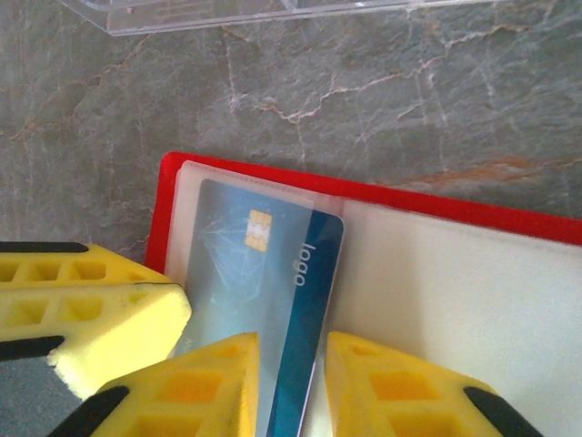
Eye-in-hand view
Is the red card holder at [409, 202] farther from the camera than the spot at [197, 162]?
[1] Yes
[2] No
=> 2
Guess how far the blue credit card at [264, 291] is from the lens.
[1] 297 mm
[2] 63 mm
[3] 106 mm
[4] 177 mm
=> 3
What is the range offset of the spot at [195, 245] behind the spot at [544, 224]?
[1] 100 mm
[2] 405 mm
[3] 201 mm
[4] 50 mm
=> 4
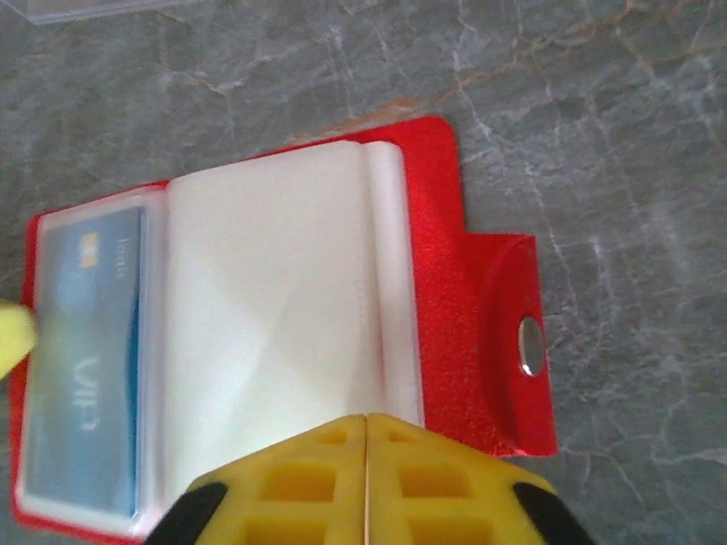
Is the spot at [431, 325] farther from the camera than the spot at [101, 499]?
[1] No
[2] Yes
=> 1
Guess how far the whitish pocket leaf at [274, 308] is from the lens.
[1] 27 mm
[2] 107 mm
[3] 53 mm
=> 2
What is the range offset of the spot at [51, 432] behind the spot at [610, 253]?
[1] 46 mm
[2] 76 mm
=> 1
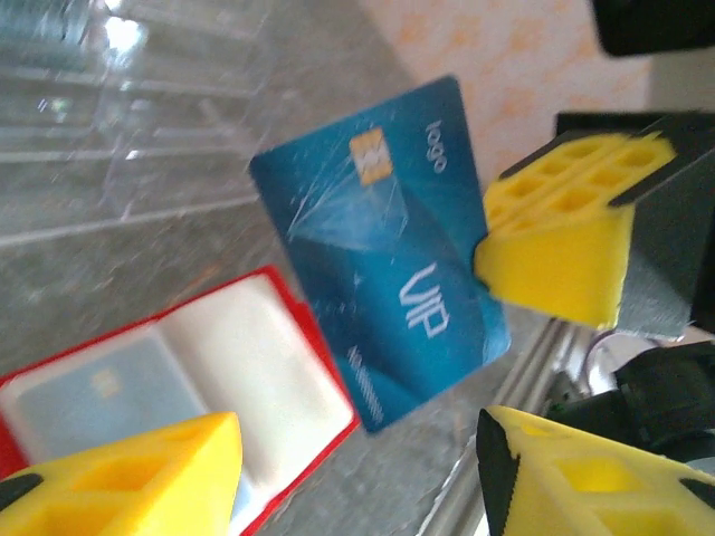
Is the pale grey card at [84, 391] farther from the camera than the spot at [469, 219]?
[1] Yes
[2] No
=> 1
Guess how far the blue card at [385, 279] is from the lens.
[1] 110 mm
[2] 231 mm
[3] 53 mm
=> 1
